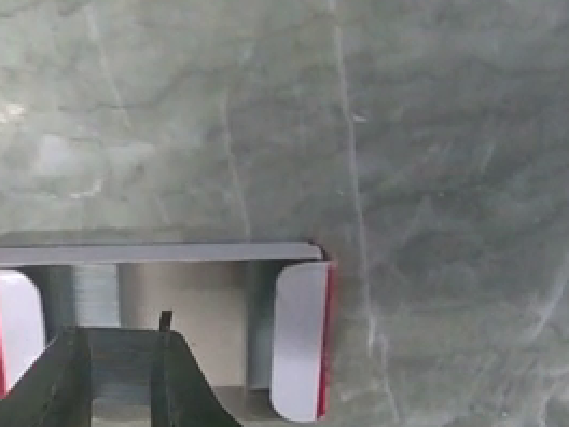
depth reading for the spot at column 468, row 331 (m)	0.186
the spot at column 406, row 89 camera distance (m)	0.163
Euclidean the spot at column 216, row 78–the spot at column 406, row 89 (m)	0.035
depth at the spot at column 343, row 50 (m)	0.159
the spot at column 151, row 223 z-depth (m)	0.168
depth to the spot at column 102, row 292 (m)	0.172
